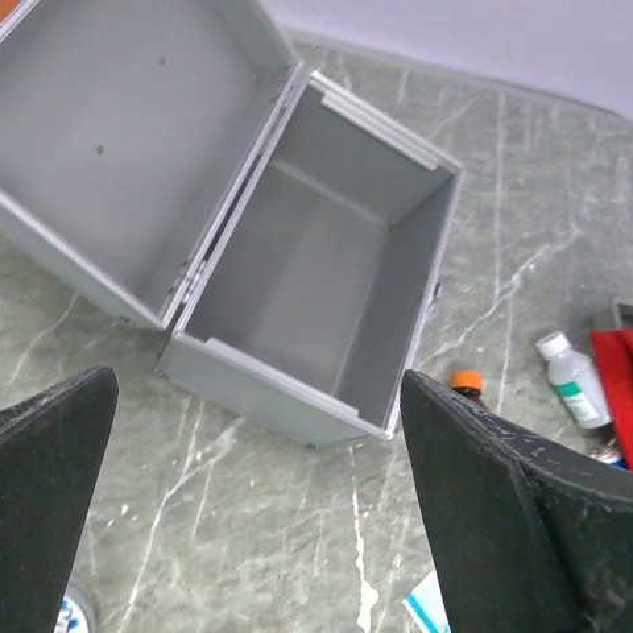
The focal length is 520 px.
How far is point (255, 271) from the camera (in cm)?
47.4
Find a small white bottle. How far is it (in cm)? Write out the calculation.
Location: (572, 375)
Edges: (551, 333), (598, 426)
Apparent size = √((598 - 551)² + (426 - 333)²) = 104 px
Real size ≈ 10.6 cm
Depth = focal length × real size / apparent size = 520 × 10.6 / 104 = 53.0 cm
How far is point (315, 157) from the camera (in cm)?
49.1
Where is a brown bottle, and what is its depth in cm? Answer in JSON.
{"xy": [467, 381], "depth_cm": 48.3}
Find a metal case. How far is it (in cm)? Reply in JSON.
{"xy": [153, 145], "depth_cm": 34.5}
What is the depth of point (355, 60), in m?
0.607
